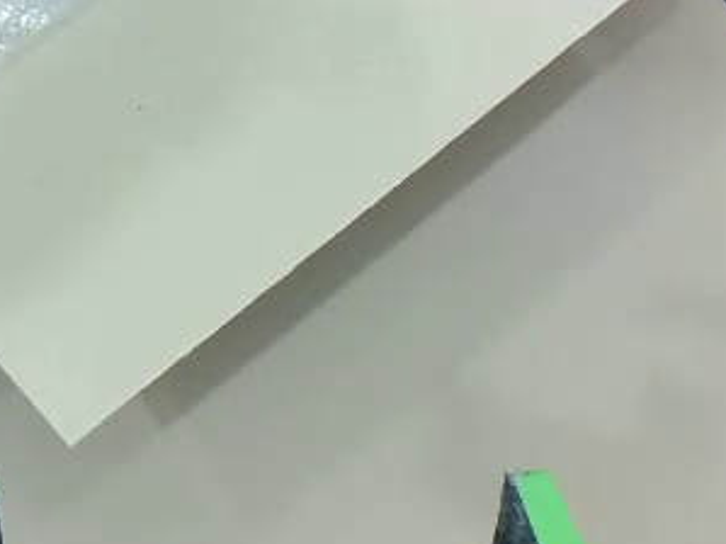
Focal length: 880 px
<question>Tell me the distance between the surface at x=363, y=528 and the surface at x=234, y=404. (in cm)</question>
<answer>8.1 cm</answer>
<question>Which is more close to camera, the surface at x=367, y=336 or the surface at x=88, y=309?</question>
<answer>the surface at x=88, y=309</answer>
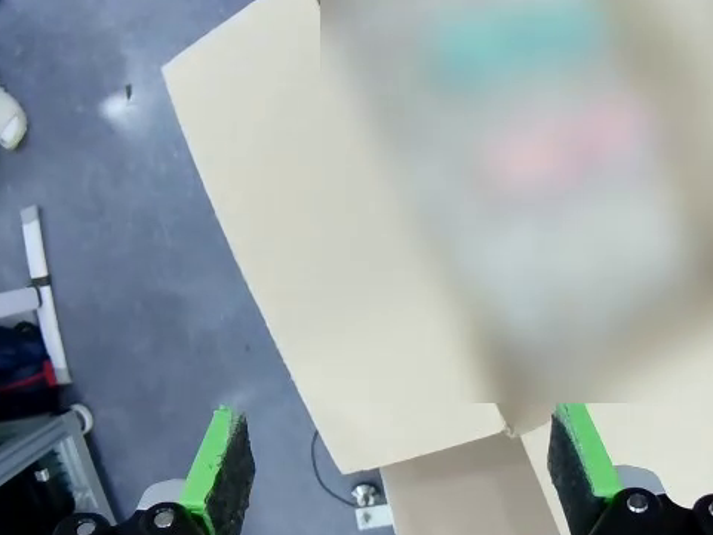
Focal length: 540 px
<question>Tell me the distance between the surface at x=62, y=509 and the surface at x=94, y=466. (in cm)</question>
<answer>22.0 cm</answer>
<question>Which is more close to camera, the surface at x=329, y=417 or the surface at x=94, y=466?</question>
<answer>the surface at x=329, y=417</answer>
